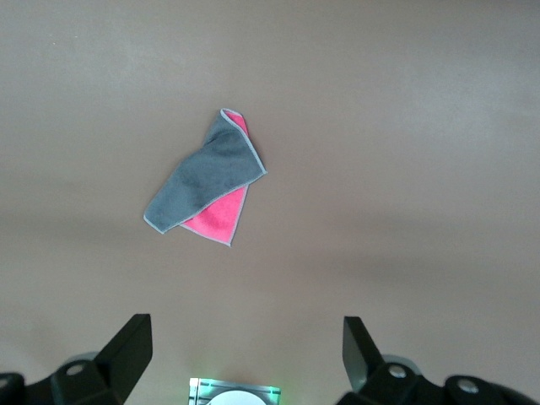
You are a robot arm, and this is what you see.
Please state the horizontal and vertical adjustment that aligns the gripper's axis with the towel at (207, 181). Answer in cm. 10.2 left / 5.0 up
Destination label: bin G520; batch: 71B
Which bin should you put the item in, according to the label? The item should go in bin G520.
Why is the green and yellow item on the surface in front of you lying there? It's grey and pink, not green and yellow; the reason isn't shown.
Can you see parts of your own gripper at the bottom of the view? Yes, black gripper parts.
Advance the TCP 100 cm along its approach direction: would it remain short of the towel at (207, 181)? No
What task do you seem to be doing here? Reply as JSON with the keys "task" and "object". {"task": "picking up or folding", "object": "cloth"}
